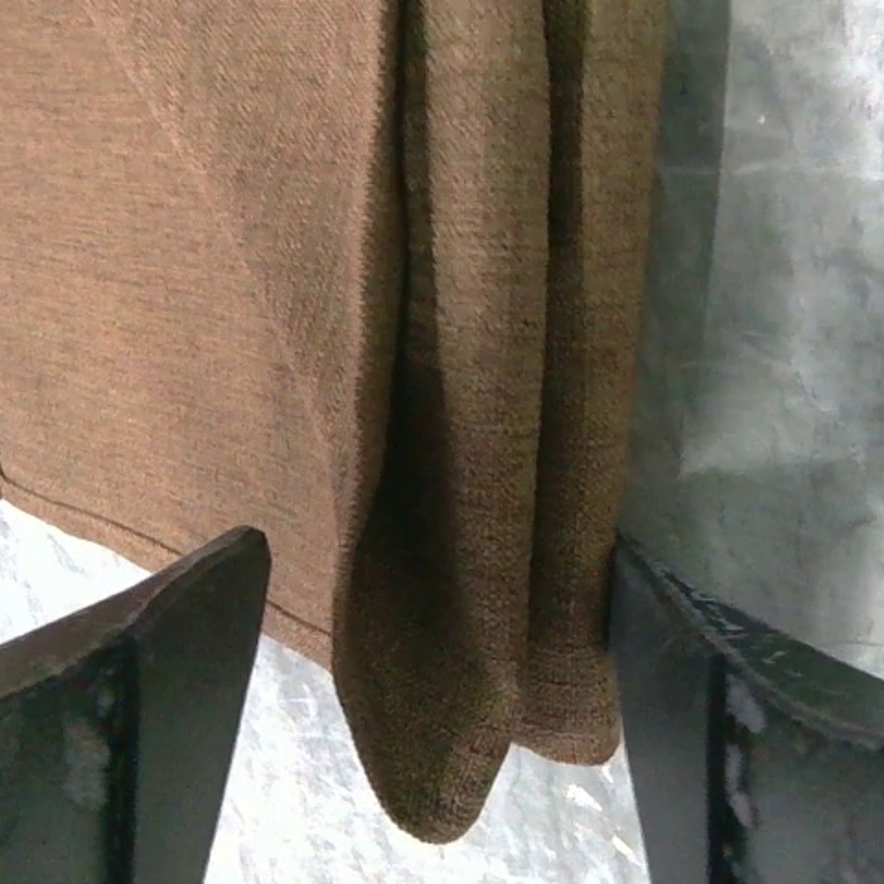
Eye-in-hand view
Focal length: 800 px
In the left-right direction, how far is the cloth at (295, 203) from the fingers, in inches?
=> It comes to 1.1 inches to the left.
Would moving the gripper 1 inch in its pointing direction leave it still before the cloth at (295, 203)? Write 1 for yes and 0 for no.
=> 1
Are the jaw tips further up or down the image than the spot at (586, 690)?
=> The jaw tips are further up in the image.
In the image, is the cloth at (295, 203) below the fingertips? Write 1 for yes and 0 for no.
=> 0.
